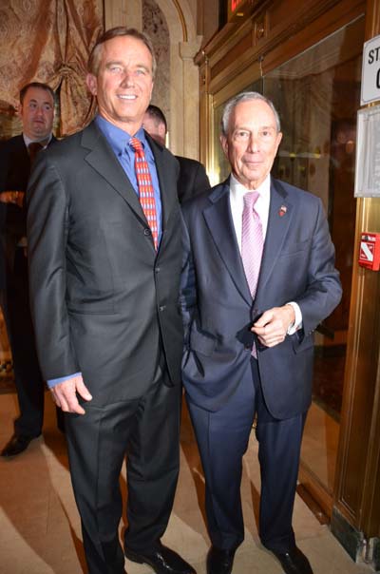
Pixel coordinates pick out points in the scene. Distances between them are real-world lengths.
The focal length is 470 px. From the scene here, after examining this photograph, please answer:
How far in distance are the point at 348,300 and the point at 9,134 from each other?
3151 millimetres

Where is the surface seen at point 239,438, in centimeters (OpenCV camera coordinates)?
(19, 59, 181)

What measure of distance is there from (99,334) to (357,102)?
1.68 m

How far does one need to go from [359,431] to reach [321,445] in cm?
94

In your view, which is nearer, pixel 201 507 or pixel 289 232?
pixel 289 232

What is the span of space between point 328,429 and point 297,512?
81cm

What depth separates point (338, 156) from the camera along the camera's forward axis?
2.83 m

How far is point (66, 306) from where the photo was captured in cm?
147

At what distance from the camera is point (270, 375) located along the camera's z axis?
5.46 feet

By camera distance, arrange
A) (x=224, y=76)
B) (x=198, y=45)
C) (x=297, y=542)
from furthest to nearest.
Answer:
(x=198, y=45)
(x=224, y=76)
(x=297, y=542)

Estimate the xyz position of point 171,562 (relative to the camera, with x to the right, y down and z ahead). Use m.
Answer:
(-0.08, 1.13, 1.91)

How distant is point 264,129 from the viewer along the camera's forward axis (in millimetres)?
1562

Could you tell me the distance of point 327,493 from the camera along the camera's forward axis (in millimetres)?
2326

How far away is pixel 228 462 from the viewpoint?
1827 mm

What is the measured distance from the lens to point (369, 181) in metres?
1.75

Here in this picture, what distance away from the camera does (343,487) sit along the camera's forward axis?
2.05 meters

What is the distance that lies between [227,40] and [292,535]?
10.6 ft

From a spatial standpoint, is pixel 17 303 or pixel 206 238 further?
pixel 17 303

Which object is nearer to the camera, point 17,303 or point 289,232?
point 289,232

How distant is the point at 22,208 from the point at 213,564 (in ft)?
7.18

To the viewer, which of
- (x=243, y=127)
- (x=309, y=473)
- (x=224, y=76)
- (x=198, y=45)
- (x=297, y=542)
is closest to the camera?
(x=243, y=127)

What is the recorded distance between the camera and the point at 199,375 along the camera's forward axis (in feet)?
5.68

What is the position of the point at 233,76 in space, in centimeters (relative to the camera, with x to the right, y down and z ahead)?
(32, -155, 343)
